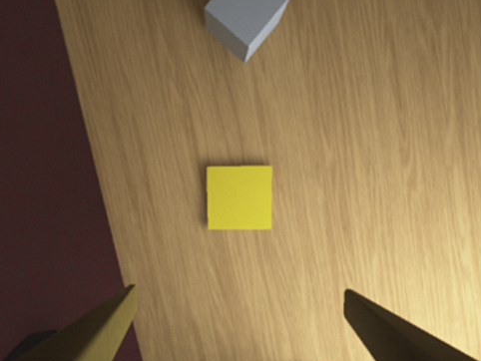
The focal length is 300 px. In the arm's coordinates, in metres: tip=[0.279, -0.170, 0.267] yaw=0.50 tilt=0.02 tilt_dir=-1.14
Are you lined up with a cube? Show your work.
Cube: pixel (244, 10)
Spot straight below the gripper: (228, 210)
Gap right in the picture: about 0.013 m
Gap up in the picture: about 0.209 m
Picture right, in the arm's axes = (cos(yaw), sin(yaw)) = (cos(0.50), sin(0.50)) = (0.878, 0.479)
Picture up, in the arm's axes = (-sin(yaw), cos(yaw)) = (-0.479, 0.878)
Move = gap right * picture right + gap up * picture up = 0.013 * (0.878, 0.479) + 0.209 * (-0.479, 0.878) = (-0.089, 0.190) m
Target = tip + move = (0.279, -0.170) + (-0.089, 0.190) = (0.190, 0.020) m
Distance to move = sqrt((-0.089)^2 + 0.190^2) = 0.210 m
Lined up (within 0.02 m)? 0.210 >= 0.02, so no
